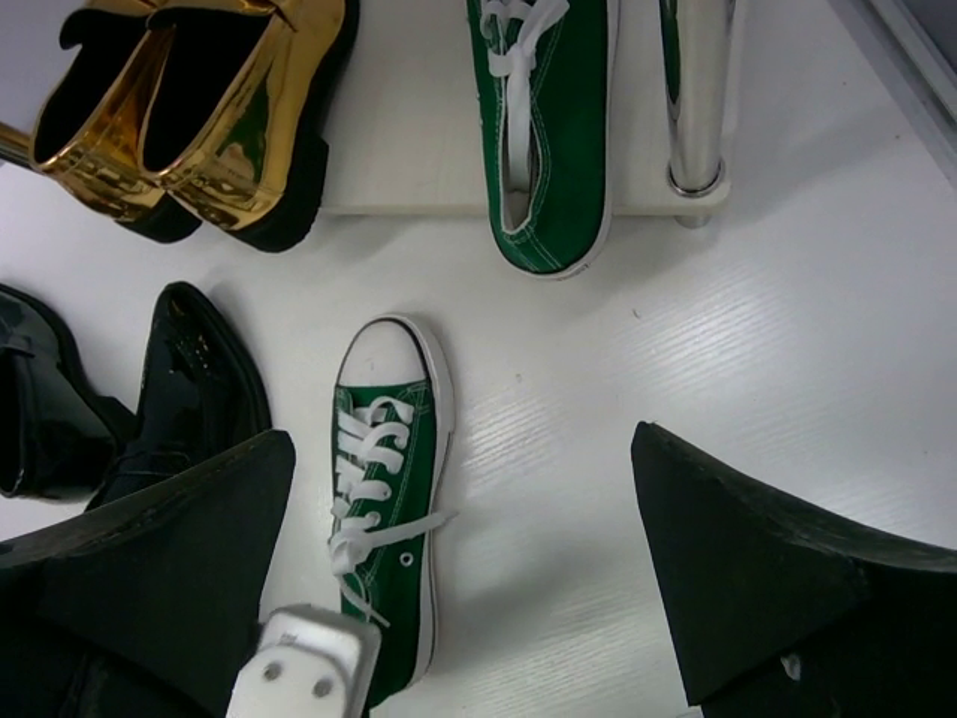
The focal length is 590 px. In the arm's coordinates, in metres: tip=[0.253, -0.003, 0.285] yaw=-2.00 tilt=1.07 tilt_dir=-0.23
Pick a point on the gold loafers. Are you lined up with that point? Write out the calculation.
Gold loafers: at (195, 120)
Going straight down, the gripper lands at: (612, 451)
Gap right in the picture ≈ -0.218 m
Gap up in the picture ≈ 0.200 m
Picture right, in the arm's axes = (cos(yaw), sin(yaw)) = (cos(-2.00), sin(-2.00)) = (-0.416, -0.909)
Picture up, in the arm's axes = (-sin(yaw), cos(yaw)) = (0.909, -0.416)
Move = gap right × picture right + gap up × picture up = -0.218 × (-0.416, -0.909) + 0.200 × (0.909, -0.416) = (0.272, 0.115) m
Target = tip + move = (0.253, -0.003) + (0.272, 0.115) = (0.525, 0.112) m
Length of the move = √(0.272² + 0.115²) = 0.295 m
Lined up (within 0.02 m)? 0.295 ≥ 0.02, so no
